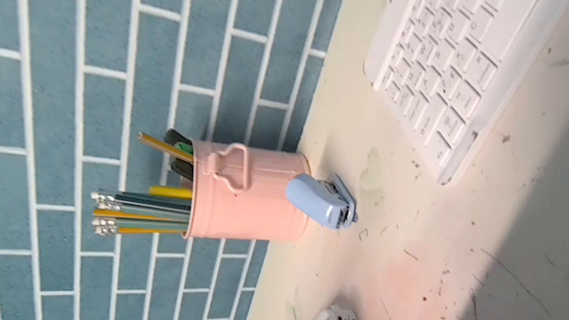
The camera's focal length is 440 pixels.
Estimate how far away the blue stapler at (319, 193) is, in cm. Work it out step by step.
True size: about 6.2 cm
Edge pixels: (296, 176), (355, 220)
Apparent size = sqrt((355 - 296)^2 + (220 - 176)^2) = 74 px
Distance = focal length * true size / apparent size = 440 * 6.2 / 74 = 36.9 cm
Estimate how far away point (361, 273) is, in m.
0.359
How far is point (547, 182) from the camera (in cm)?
21.0
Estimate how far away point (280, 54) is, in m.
0.462
